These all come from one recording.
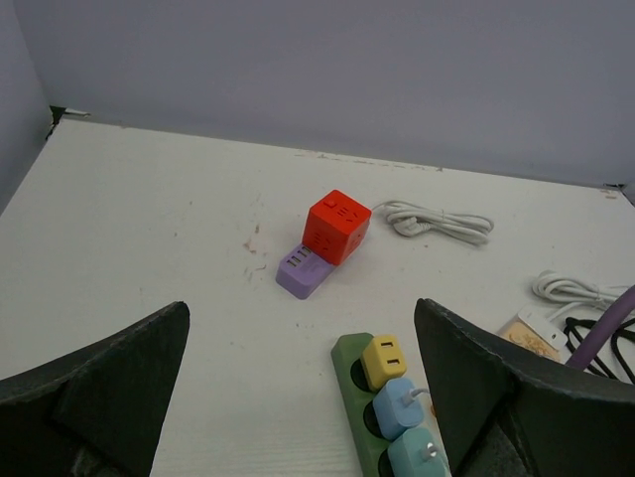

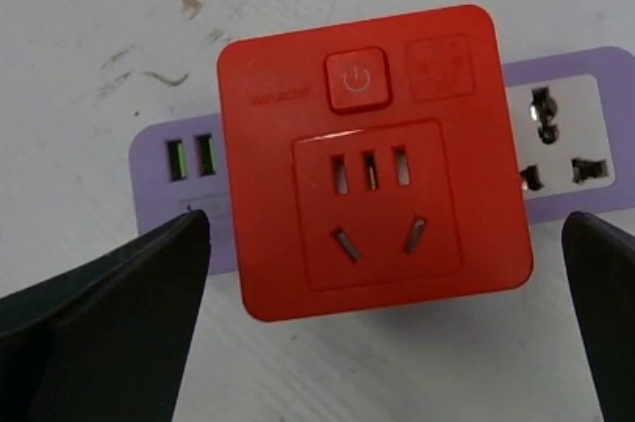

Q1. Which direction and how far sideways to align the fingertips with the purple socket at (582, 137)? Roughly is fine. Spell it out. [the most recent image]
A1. Right six centimetres

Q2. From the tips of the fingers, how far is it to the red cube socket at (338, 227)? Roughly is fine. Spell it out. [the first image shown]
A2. Thirty centimetres

